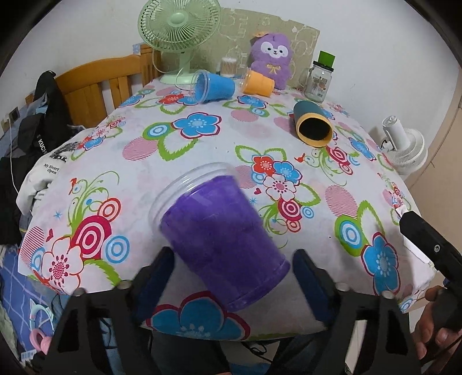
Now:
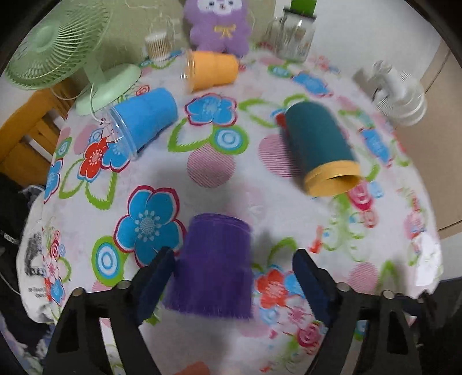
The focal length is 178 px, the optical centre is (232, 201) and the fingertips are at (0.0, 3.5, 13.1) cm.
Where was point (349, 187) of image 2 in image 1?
[326, 142]
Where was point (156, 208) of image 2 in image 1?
[206, 119]
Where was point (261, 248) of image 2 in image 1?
[261, 145]
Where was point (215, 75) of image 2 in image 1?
[260, 86]
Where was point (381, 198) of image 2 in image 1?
[358, 166]
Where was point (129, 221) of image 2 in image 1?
[186, 120]
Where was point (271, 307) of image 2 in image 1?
[260, 172]
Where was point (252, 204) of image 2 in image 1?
[263, 131]
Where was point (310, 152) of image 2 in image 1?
[301, 113]
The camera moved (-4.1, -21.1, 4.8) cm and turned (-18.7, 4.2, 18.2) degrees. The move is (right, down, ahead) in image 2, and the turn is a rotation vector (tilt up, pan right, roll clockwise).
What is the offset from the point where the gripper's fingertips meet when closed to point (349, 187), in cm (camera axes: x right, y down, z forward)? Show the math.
Same point in image 1: (326, 142)
Lens distortion: too large to triangulate
Depth: about 17.4 cm
Right of the camera: about 13.5 cm
Down from the camera: about -1.6 cm
From the fingertips = (right, down, depth) - fingertips = (13.5, -1.6, 17.4) - (0.0, 3.5, 13.1) = (13.5, -5.1, 4.3) cm
Between the fingers? no
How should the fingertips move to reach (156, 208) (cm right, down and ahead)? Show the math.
Same point in image 1: (206, 119)
Lens distortion: too large to triangulate
Depth: about 17.7 cm
Right of the camera: about -8.1 cm
Down from the camera: about 0.7 cm
From the fingertips = (right, down, depth) - fingertips = (-8.1, 0.7, 17.7) - (0.0, 3.5, 13.1) = (-8.1, -2.8, 4.6) cm
Between the fingers? no
